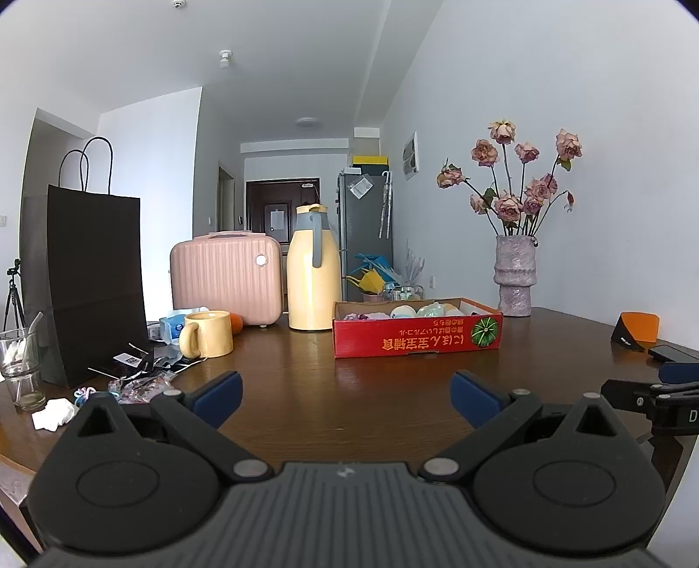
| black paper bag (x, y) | 87,283 |
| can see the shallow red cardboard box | Yes. |
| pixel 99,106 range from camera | 2.32 m. |
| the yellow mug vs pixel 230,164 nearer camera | The yellow mug. |
